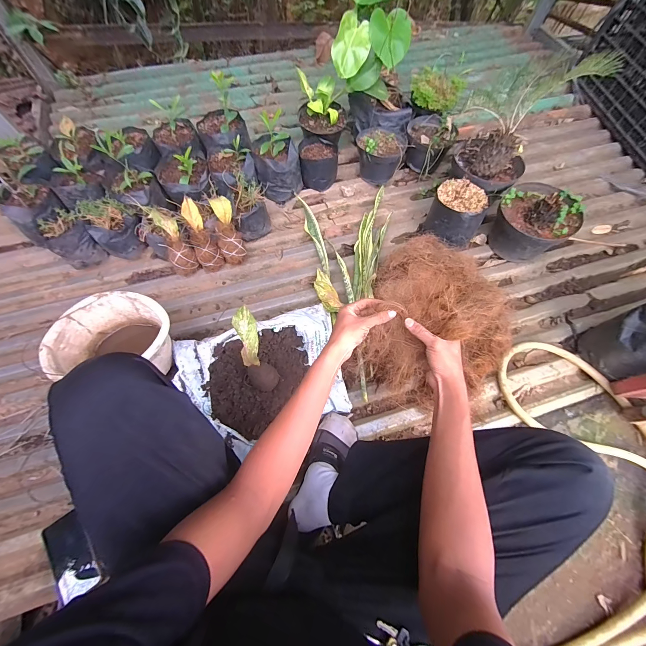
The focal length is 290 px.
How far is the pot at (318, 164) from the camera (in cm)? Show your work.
Edges: (316, 136), (317, 191)
Actual size ≈ 19.6 cm
Size in pixels = √((317 - 316)² + (191 - 136)²) = 55 px
Depth = focal length · actual size / size in pixels = 290 · 19.6 / 55 = 103.3 cm
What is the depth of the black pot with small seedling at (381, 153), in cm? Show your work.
Edges: (381, 127), (381, 186)
Actual size ≈ 21.0 cm
Size in pixels = 186 - 127 = 59 px
Depth = focal length · actual size / size in pixels = 290 · 21.0 / 59 = 103.2 cm
